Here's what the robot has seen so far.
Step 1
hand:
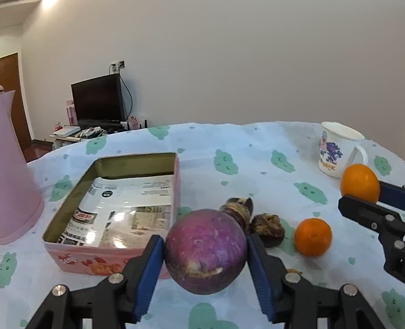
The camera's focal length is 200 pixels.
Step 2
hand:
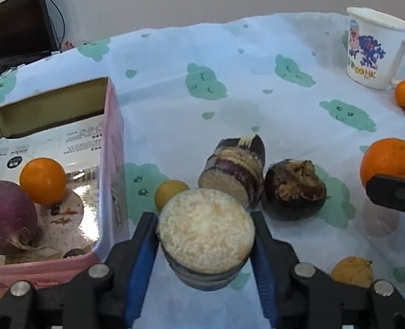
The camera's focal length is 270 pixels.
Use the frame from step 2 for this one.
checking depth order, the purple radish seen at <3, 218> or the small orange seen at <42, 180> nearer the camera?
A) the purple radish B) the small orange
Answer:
A
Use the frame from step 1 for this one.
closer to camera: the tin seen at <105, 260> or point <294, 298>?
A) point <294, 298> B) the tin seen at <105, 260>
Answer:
A
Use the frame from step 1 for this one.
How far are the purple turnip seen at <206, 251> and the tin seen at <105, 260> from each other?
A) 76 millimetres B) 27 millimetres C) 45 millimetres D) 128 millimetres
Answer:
D
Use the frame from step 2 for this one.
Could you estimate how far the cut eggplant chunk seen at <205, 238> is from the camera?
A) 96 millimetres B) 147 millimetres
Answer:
A
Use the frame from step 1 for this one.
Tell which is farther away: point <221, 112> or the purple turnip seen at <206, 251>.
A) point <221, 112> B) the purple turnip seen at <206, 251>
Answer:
A
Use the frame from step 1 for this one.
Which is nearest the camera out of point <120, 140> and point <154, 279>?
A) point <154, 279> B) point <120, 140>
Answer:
A
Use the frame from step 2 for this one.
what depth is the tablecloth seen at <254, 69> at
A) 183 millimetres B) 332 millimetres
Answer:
B
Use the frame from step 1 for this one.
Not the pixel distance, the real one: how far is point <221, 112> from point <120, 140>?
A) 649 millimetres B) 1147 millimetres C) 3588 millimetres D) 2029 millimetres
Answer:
B
